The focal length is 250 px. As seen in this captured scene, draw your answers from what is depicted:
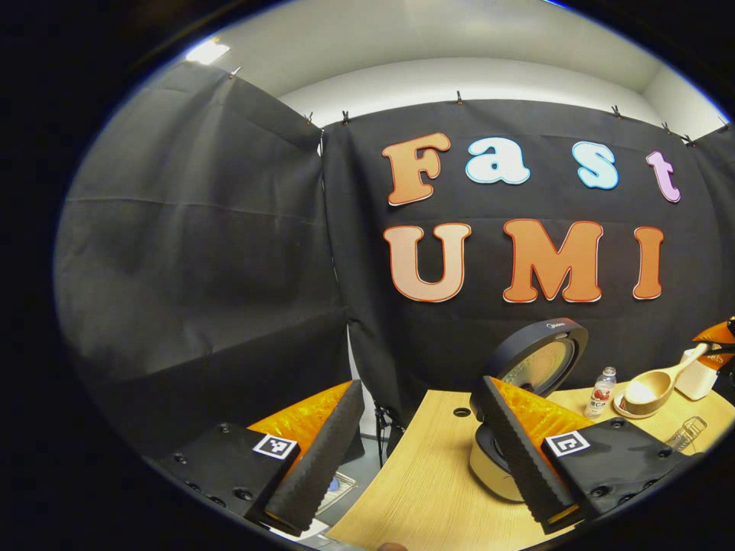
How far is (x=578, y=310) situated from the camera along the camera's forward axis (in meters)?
0.583

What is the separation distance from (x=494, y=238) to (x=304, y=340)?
2.434 feet

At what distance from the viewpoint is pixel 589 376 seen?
543 mm

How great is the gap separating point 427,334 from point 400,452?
20.76 inches

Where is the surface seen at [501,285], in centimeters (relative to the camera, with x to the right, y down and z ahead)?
(43.6, 3.6, 71.6)

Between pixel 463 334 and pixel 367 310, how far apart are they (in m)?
0.411

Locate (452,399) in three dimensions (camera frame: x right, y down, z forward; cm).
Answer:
(27.8, 50.2, 72.5)

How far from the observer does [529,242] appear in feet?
2.153

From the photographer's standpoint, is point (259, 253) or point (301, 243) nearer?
point (259, 253)

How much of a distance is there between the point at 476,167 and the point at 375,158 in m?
0.423

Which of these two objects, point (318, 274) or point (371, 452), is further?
point (371, 452)

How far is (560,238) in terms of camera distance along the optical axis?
1.988 ft

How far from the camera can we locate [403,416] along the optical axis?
41.00 inches

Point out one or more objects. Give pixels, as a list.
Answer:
- wooden spoon [653, 386]

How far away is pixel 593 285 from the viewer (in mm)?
551

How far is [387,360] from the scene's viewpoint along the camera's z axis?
1.051m

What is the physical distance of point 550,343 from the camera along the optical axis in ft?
0.987

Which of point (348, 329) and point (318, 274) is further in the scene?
point (348, 329)
